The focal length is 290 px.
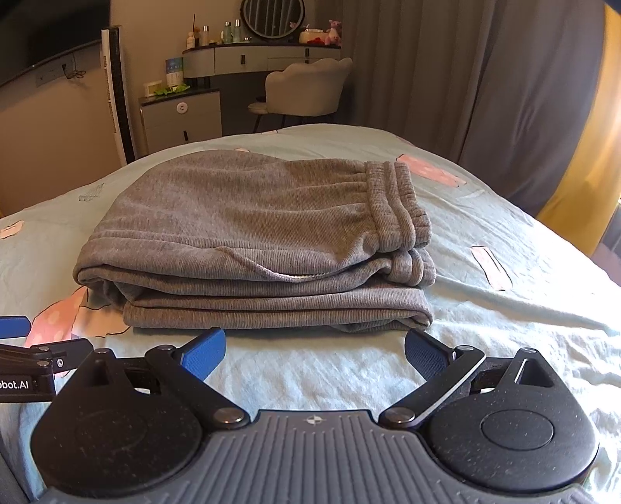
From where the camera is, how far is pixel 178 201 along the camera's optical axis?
0.26 meters

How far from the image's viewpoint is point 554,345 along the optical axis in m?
0.22

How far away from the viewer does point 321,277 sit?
0.672 feet

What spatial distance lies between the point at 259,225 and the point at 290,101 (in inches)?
52.10

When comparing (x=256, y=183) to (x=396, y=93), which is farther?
(x=396, y=93)

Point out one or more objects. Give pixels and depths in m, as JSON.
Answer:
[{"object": "light blue bed sheet", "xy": [505, 318], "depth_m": 0.249}, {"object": "pale chair", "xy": [307, 91], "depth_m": 1.269}, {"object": "vanity desk", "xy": [264, 58], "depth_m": 1.249}, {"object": "small cabinet", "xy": [181, 116], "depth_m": 1.186}]

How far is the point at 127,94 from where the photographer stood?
117.1 centimetres

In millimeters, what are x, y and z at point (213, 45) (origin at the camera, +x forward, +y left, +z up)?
(1083, 511, 1103)

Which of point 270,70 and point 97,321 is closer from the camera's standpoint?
point 97,321

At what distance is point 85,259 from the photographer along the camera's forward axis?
0.17 meters

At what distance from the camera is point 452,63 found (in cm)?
100.5

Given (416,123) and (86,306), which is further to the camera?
(416,123)

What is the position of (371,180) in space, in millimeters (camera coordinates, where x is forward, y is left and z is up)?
(277, -55, 84)

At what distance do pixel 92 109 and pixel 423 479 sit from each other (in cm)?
200.0

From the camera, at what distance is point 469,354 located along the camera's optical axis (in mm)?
84

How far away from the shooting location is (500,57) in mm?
810

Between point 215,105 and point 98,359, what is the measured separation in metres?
1.51

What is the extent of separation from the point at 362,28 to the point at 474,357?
1.90m
